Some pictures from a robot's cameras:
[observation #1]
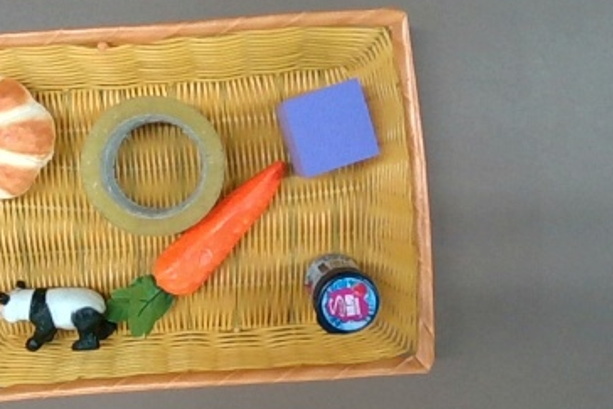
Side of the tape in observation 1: left.
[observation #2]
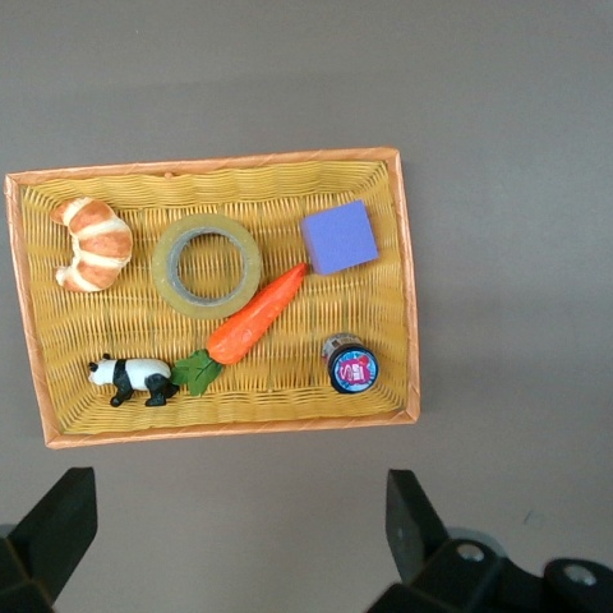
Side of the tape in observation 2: left.
